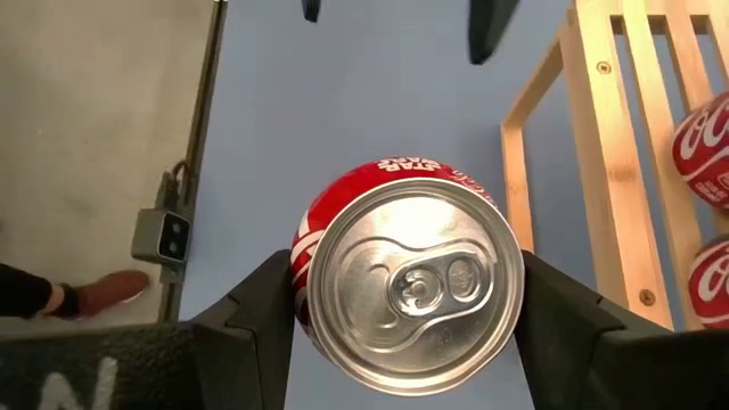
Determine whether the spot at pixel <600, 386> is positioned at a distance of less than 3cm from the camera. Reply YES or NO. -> NO
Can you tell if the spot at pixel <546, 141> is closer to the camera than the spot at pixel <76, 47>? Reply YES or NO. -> YES
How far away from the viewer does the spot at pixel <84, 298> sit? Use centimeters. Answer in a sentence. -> From the viewpoint of this photo, the spot at pixel <84, 298> is 116.4cm away.
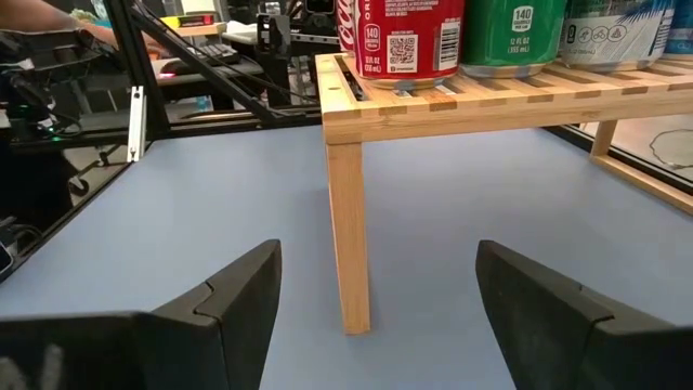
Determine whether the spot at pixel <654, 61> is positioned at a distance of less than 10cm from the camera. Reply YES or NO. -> NO
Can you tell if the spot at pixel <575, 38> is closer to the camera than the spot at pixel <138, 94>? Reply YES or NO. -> YES
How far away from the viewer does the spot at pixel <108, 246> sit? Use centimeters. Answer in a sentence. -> From the viewpoint of this photo, the spot at pixel <108, 246> is 38.6cm away.
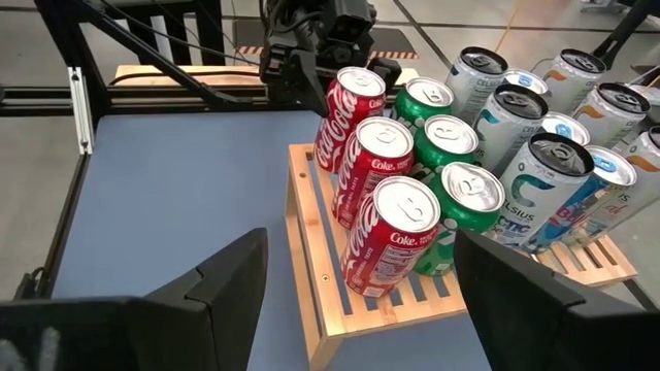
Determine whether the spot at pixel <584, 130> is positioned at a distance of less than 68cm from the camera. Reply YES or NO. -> YES
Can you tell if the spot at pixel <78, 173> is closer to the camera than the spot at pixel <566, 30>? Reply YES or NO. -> YES
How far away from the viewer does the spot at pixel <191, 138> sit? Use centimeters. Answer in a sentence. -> From the viewpoint of this photo, the spot at pixel <191, 138> is 67.8cm away.
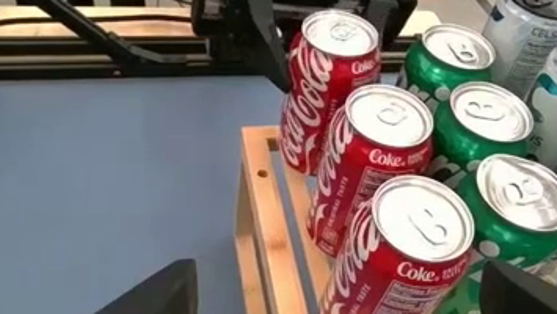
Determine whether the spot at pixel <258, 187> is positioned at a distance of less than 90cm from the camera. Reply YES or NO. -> YES
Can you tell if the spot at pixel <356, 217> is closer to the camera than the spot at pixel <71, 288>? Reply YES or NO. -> YES
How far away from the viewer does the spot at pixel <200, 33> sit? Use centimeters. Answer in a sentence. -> From the viewpoint of this photo, the spot at pixel <200, 33> is 43.3cm away.
